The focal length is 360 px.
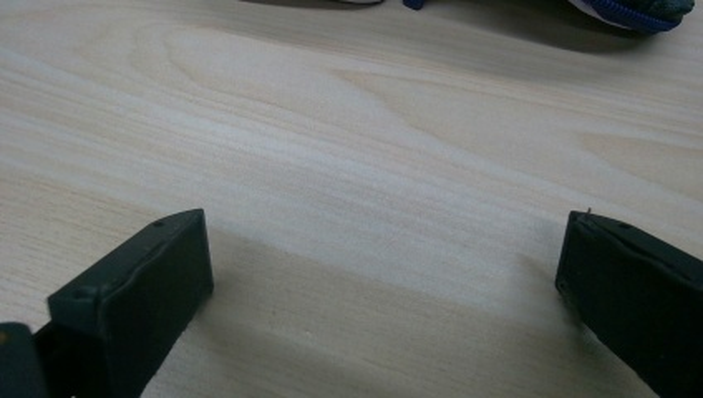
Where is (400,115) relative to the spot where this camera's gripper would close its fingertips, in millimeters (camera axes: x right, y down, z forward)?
(8, -36, 13)

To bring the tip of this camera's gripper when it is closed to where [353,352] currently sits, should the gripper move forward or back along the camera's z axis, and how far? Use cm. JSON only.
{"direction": "back", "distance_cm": 2.2}

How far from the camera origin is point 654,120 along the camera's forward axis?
124mm

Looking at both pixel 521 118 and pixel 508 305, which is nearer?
pixel 508 305

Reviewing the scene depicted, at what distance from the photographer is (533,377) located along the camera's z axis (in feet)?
0.286

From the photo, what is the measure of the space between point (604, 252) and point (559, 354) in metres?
0.034

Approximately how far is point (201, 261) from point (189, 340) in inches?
1.08

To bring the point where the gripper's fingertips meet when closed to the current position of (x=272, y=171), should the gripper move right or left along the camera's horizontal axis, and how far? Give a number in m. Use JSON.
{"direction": "left", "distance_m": 0.034}

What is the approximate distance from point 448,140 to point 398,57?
0.042 meters

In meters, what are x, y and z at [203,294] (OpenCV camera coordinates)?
(-0.034, 0.022, 0.082)

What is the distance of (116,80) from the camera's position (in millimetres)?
133

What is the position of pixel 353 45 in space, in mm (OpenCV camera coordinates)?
(1, -60, 141)

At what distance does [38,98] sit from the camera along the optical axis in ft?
0.422

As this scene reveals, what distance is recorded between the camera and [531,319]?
0.094 m

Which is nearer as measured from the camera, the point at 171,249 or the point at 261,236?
the point at 171,249

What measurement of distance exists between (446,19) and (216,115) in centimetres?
10.1

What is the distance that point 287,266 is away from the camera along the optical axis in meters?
0.100

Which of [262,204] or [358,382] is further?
[262,204]

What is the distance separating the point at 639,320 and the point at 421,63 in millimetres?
106

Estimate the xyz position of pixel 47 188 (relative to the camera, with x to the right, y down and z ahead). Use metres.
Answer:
(-0.095, -0.003, 0.112)

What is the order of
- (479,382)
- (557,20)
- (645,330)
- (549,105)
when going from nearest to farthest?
(645,330), (479,382), (549,105), (557,20)

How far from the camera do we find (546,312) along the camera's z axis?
0.094 metres

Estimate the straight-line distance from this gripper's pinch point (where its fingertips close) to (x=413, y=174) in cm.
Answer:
1.8

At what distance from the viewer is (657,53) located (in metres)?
0.139

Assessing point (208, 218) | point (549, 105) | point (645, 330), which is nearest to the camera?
point (645, 330)

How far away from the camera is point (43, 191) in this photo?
0.365 ft
